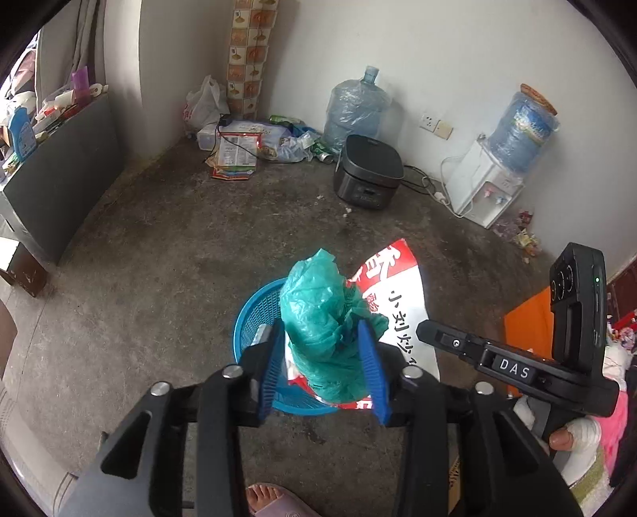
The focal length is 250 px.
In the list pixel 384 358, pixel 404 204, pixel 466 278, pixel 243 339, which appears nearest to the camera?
pixel 384 358

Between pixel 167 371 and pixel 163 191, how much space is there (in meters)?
0.658

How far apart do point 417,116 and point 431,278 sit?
0.821m

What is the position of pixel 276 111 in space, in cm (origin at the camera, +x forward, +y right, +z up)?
(114.0, -23.4, 86.8)

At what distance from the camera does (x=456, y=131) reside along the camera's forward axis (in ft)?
3.169

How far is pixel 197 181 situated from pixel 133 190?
28.7cm

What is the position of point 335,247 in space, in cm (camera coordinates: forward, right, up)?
(79.2, 5.4, 6.6)

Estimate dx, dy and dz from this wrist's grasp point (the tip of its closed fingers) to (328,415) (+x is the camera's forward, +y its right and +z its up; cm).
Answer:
(38.2, 2.5, -32.5)

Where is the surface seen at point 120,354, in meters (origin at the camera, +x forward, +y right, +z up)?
(0.454, -0.521, -0.229)

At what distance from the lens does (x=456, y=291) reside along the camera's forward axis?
81.3 centimetres

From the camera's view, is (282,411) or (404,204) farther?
(404,204)

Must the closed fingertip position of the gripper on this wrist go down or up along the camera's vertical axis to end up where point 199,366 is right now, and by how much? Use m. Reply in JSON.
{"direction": "down", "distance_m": 0.205}

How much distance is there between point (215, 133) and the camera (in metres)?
0.860

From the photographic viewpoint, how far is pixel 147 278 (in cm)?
58.4

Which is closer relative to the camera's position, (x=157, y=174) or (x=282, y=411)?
(x=282, y=411)

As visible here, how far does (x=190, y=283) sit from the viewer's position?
0.613 m

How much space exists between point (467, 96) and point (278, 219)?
1.089 meters

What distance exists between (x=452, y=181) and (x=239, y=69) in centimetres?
122.3

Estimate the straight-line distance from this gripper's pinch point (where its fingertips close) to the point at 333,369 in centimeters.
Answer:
2.5

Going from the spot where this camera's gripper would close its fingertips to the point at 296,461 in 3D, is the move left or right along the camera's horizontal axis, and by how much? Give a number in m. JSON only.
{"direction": "left", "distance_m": 0.052}

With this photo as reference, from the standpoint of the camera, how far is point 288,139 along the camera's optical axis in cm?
94.6

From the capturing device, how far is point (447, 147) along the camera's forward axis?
1.055 meters

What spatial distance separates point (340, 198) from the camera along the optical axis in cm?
92.6

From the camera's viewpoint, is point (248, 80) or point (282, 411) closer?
point (282, 411)

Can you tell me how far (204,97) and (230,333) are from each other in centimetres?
101.2

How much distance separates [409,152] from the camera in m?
1.153

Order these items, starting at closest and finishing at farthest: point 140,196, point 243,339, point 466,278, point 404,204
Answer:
1. point 243,339
2. point 140,196
3. point 466,278
4. point 404,204
